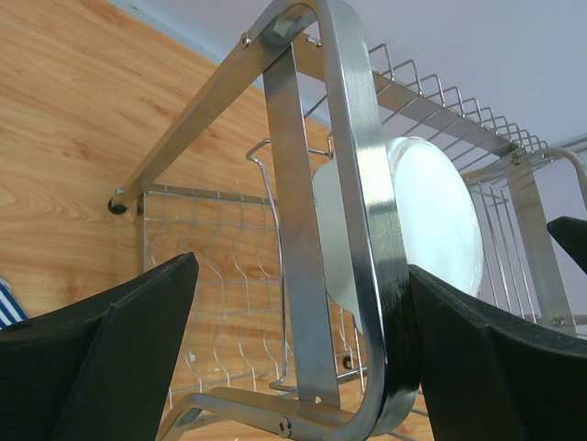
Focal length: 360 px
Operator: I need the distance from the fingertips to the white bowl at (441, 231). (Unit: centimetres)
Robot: 11.3 cm
